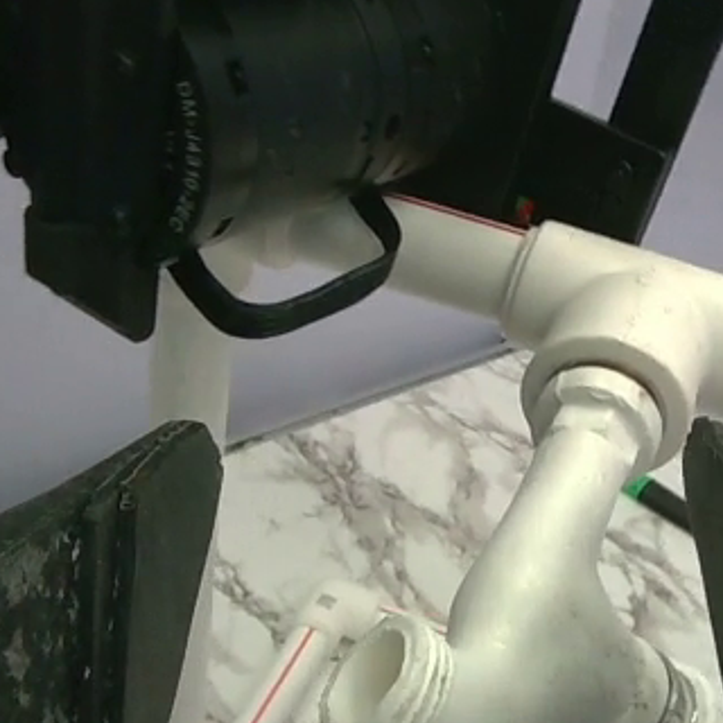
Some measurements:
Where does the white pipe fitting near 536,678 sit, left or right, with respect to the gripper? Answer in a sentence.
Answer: With respect to the fingers, the white pipe fitting near 536,678 is located on the right.
